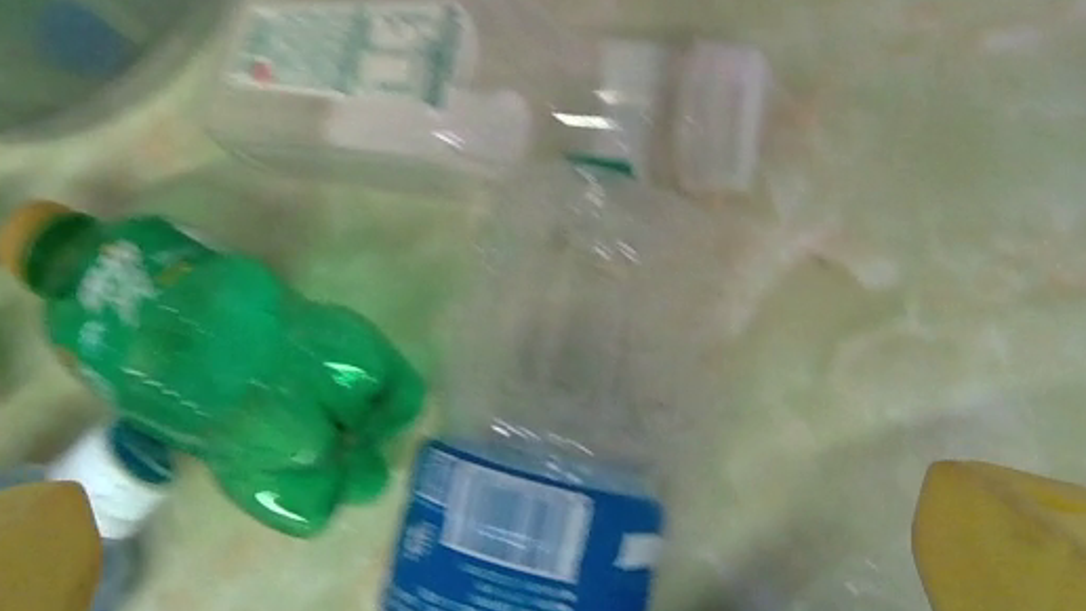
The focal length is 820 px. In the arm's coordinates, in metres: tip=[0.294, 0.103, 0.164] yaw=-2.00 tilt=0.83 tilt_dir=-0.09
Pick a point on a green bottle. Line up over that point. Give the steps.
Green bottle: at (219, 361)
Spot straight below the gripper: (667, 493)
Gap right in the picture ≈ -0.112 m
Gap up in the picture ≈ 0.035 m
Picture right, in the arm's axes = (cos(yaw), sin(yaw)) = (cos(-2.00), sin(-2.00)) = (-0.416, -0.909)
Picture up, in the arm's axes = (-sin(yaw), cos(yaw)) = (0.909, -0.416)
Move = gap right · picture right + gap up · picture up = -0.112 · (-0.416, -0.909) + 0.035 · (0.909, -0.416) = (0.078, 0.087) m
New position = tip + move = (0.294, 0.103) + (0.078, 0.087) = (0.372, 0.190) m
Distance to move = √(0.078² + 0.087²) = 0.117 m
Lined up before moving (within 0.02 m)? 0.117 ≥ 0.02, so no
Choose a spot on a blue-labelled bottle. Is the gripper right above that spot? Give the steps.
Blue-labelled bottle: at (525, 531)
Spot straight below the gripper: (667, 493)
Gap right in the picture ≈ -0.027 m
Gap up in the picture ≈ -0.007 m
Picture right, in the arm's axes = (cos(yaw), sin(yaw)) = (cos(-2.00), sin(-2.00)) = (-0.416, -0.909)
Picture up, in the arm's axes = (-sin(yaw), cos(yaw)) = (0.909, -0.416)
Move = gap right · picture right + gap up · picture up = -0.027 · (-0.416, -0.909) + (-0.007) · (0.909, -0.416) = (0.005, 0.027) m
New position = tip + move = (0.294, 0.103) + (0.005, 0.027) = (0.299, 0.130) m
Distance to move = √(0.005² + 0.027²) = 0.027 m
Lined up (within 0.02 m)? 0.027 ≥ 0.02, so no
